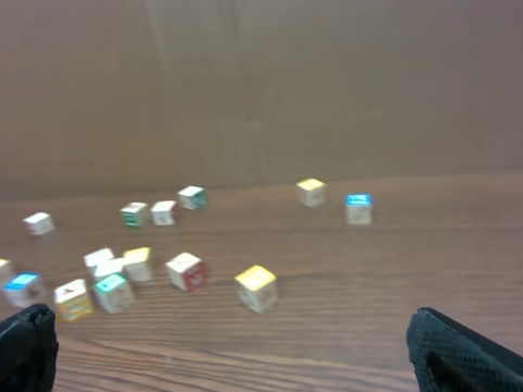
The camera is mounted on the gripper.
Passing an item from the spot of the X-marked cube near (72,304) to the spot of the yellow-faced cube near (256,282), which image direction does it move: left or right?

right

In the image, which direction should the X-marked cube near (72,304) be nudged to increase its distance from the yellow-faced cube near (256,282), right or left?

left

